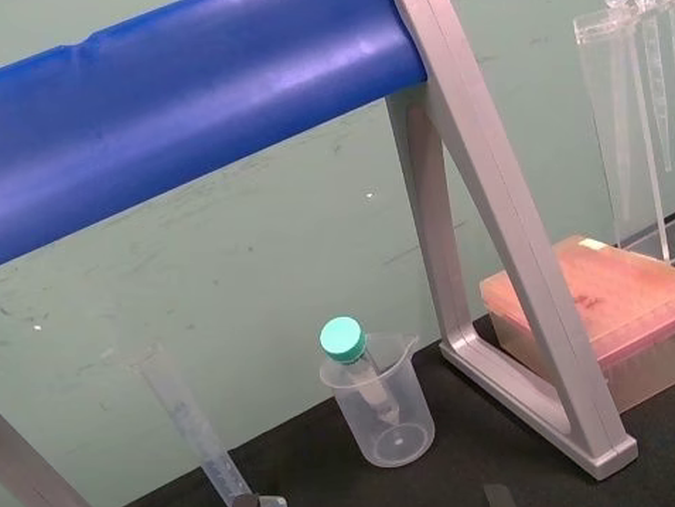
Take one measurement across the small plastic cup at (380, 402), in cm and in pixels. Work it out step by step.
Physical size: about 5.0 cm
Edges: (346, 421), (418, 382)
Size in the image = sqrt((418 - 346)^2 + (421 - 382)^2) = 82 px
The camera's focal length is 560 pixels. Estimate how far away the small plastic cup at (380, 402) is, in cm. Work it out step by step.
Depth = focal length * physical size / size in the image = 560 * 5.0 / 82 = 34.1 cm
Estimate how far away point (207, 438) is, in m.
0.320
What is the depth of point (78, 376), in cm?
67.6
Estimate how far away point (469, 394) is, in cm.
37.7
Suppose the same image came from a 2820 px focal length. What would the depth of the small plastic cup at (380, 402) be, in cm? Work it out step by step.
Depth = focal length * physical size / size in the image = 2820 * 5.0 / 82 = 172.0 cm
